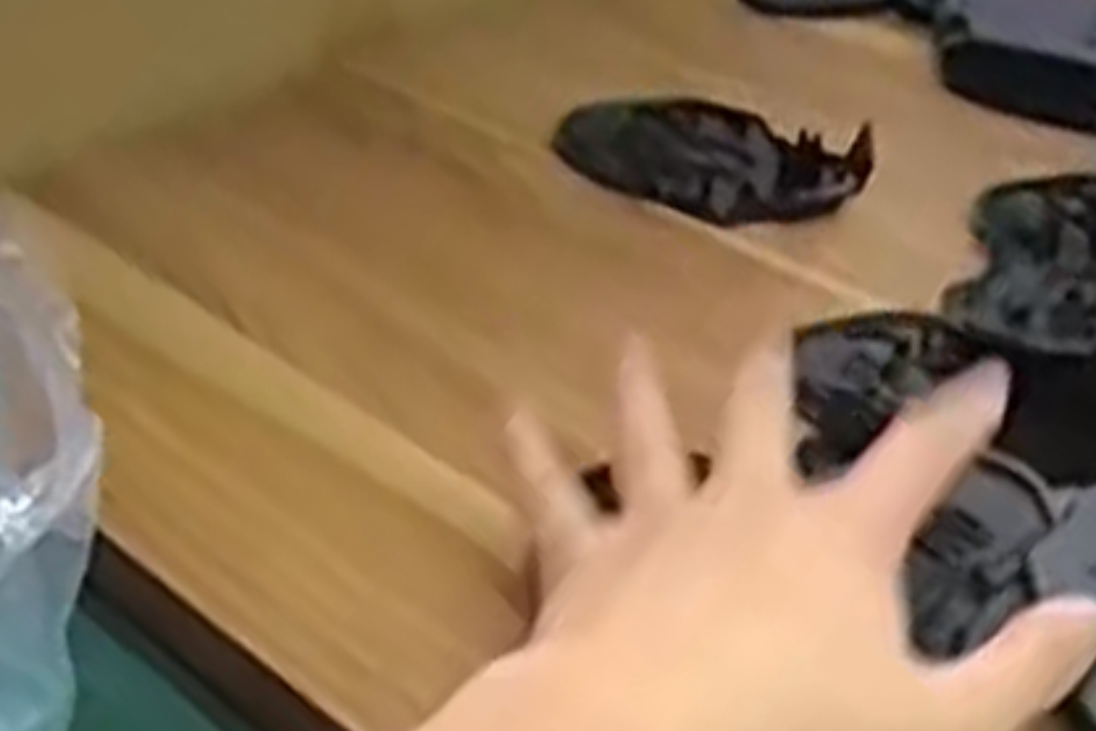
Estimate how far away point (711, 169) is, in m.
0.75
